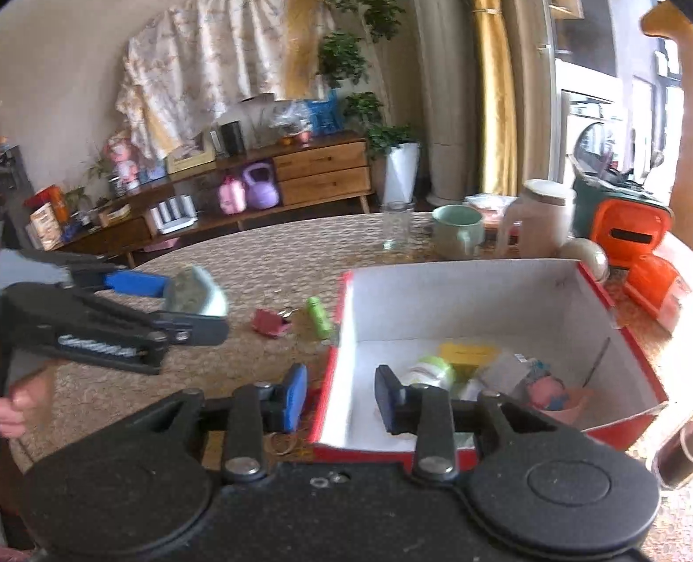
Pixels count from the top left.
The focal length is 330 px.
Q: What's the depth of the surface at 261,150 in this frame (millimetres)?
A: 1752
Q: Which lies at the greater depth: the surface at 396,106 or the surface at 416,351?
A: surface at 396,106
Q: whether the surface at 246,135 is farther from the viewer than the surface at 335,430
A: yes
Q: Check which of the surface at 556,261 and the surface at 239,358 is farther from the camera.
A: surface at 239,358
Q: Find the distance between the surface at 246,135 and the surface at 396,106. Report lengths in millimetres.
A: 914
